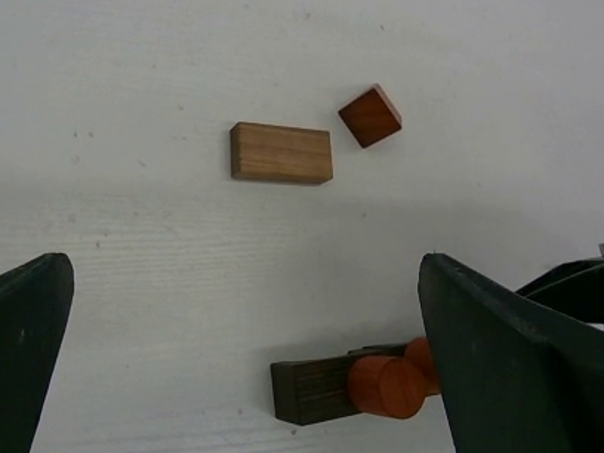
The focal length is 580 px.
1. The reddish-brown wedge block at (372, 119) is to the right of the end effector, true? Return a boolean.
true
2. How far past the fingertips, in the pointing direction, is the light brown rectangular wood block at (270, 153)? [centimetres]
15.9
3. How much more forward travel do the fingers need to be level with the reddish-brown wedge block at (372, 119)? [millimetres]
197
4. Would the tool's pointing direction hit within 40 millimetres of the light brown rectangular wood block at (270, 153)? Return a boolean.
false
